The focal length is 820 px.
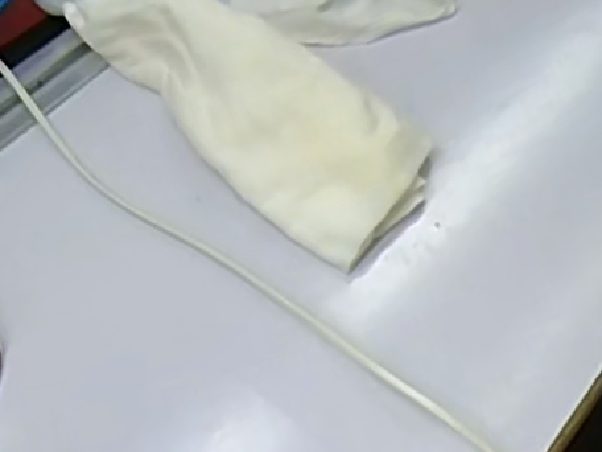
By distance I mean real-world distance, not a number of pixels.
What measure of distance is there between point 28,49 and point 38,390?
1.748 feet

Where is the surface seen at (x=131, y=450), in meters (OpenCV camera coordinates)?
(-0.198, 0.262, 0.950)

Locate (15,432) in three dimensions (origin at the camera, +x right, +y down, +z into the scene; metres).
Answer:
(-0.310, 0.224, 0.884)

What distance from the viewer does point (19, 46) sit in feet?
1.544

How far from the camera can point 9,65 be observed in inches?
18.29

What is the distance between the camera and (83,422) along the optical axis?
922mm

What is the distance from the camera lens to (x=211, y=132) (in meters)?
0.396

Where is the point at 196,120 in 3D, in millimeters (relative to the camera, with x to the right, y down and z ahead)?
(-51, -51, 402)

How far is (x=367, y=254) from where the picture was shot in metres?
0.373

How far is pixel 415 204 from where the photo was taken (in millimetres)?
387

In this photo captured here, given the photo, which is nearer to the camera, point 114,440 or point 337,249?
point 337,249

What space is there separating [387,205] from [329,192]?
0.027 metres

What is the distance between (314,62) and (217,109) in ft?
0.169

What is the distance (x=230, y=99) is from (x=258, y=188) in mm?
46

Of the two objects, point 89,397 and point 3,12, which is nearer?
point 3,12

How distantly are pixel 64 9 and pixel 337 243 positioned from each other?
207 millimetres

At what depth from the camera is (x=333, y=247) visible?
1.230 ft

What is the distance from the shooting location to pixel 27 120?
436 mm

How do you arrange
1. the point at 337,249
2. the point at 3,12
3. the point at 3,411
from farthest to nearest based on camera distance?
the point at 3,411 → the point at 3,12 → the point at 337,249

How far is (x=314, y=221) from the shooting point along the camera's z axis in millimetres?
379

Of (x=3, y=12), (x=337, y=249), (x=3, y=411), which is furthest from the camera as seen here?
(x=3, y=411)

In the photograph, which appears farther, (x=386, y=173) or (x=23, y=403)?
(x=23, y=403)

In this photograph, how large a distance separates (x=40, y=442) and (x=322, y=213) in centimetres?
63.7
